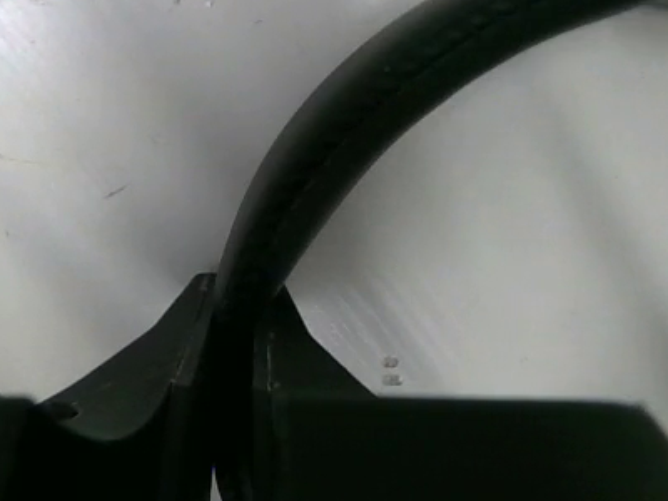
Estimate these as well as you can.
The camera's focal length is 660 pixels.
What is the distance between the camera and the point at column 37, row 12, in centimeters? 12.1 centimeters.
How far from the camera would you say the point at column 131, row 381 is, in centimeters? 8.3 centimeters.
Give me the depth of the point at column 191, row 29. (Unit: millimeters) 125 millimeters.
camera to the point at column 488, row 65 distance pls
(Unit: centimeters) 10.3 centimeters.
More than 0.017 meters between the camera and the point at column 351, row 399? Yes.
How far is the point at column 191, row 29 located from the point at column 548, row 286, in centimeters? 9.7 centimeters.
